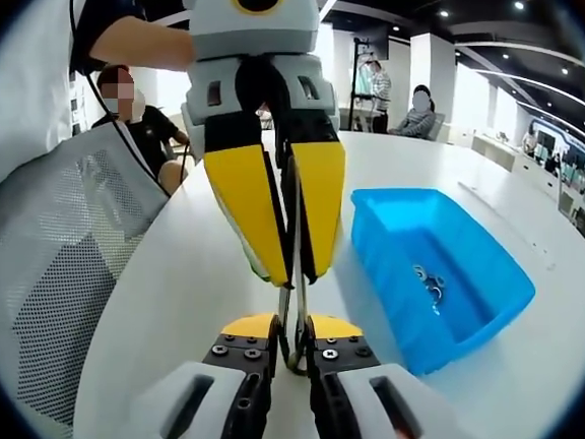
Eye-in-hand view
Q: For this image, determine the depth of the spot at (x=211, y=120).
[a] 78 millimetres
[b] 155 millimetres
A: [a]
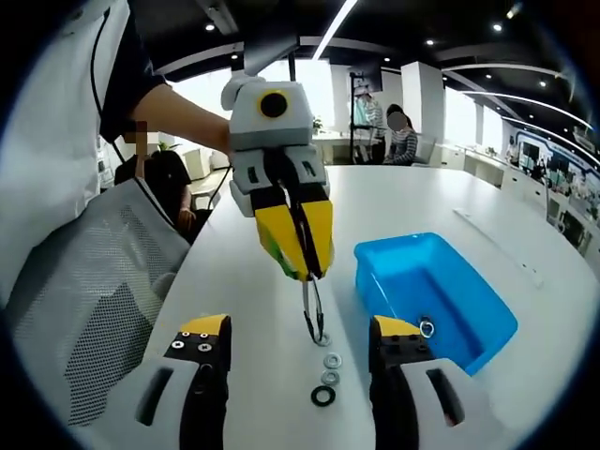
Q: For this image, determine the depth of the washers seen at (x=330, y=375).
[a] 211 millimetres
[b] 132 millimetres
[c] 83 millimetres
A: [b]
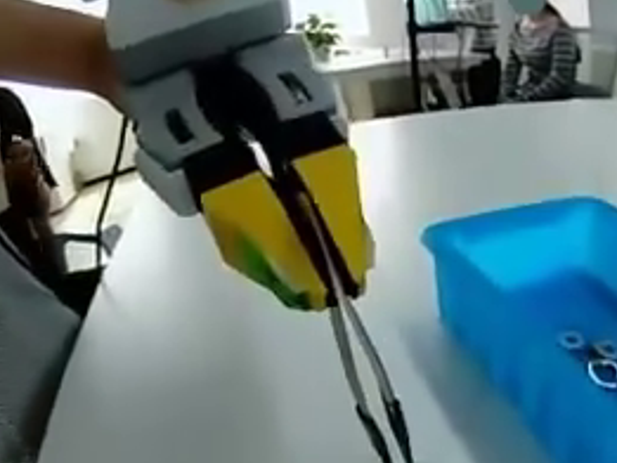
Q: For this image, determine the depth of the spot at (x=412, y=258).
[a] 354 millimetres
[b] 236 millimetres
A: [a]
